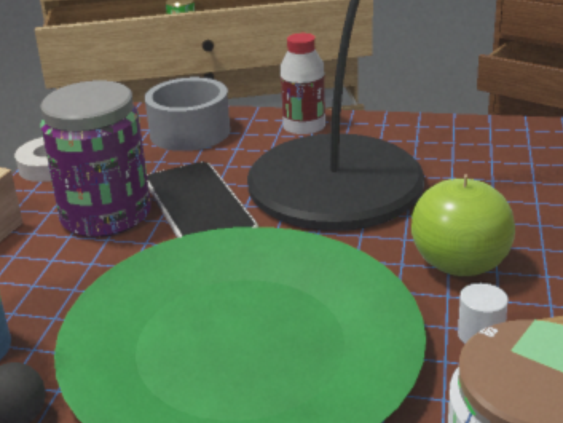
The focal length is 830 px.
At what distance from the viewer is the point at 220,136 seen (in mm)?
905

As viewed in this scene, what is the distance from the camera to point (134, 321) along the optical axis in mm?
637

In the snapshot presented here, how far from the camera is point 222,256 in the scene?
69.9 cm

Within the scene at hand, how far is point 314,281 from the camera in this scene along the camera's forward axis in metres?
0.670

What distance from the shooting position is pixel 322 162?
0.819m

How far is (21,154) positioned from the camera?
862 millimetres

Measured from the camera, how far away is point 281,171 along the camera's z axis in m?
0.806

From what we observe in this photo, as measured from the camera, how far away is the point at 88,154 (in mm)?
701

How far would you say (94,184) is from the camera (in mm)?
717

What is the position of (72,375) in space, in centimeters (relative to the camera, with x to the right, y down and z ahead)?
(-14.5, 11.4, 57.2)
